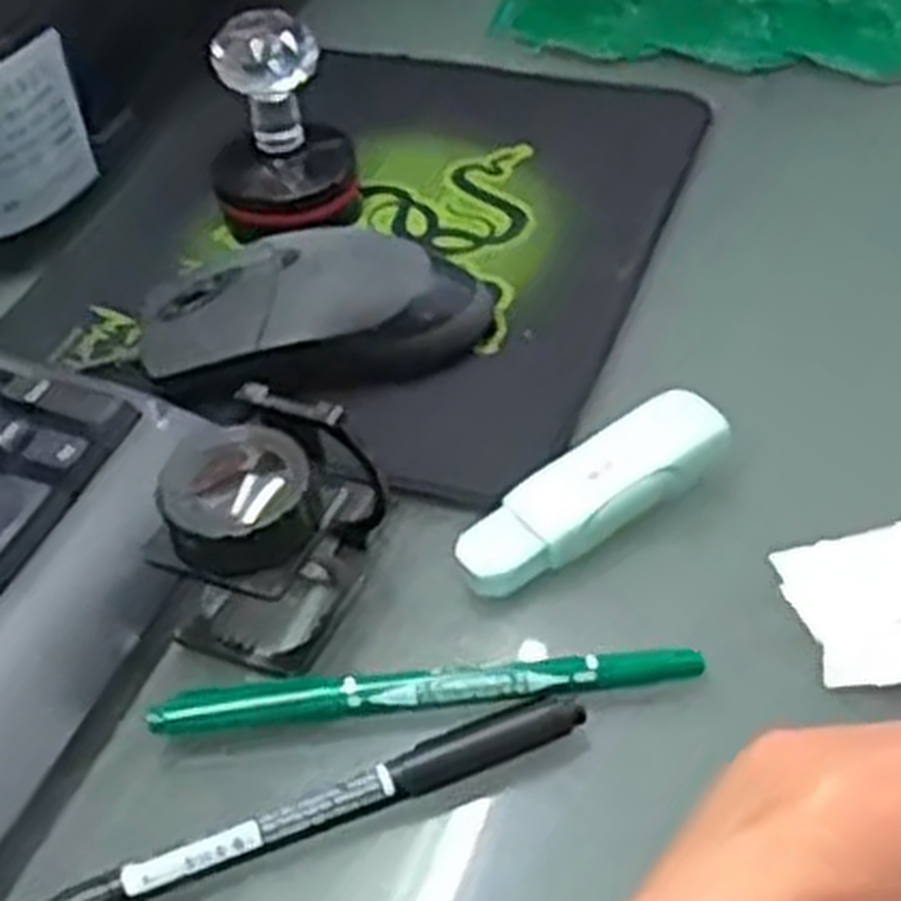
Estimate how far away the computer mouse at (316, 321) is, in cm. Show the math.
Edge pixels: (139, 323), (495, 294)
Physical size parallel to the image plane ≈ 11.7 cm
Apparent size = √((495 - 139)² + (323 - 294)²) = 357 px
Focal length ≈ 1340 px
Depth = focal length · physical size / apparent size = 1340 · 11.7 / 357 = 43.9 cm
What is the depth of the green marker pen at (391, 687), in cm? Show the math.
Edge pixels: (148, 715), (705, 659)
Physical size parallel to the image plane ≈ 14.2 cm
Apparent size = √((705 - 148)² + (715 - 659)²) = 560 px
Depth = focal length · physical size / apparent size = 1340 · 14.2 / 560 = 34.0 cm
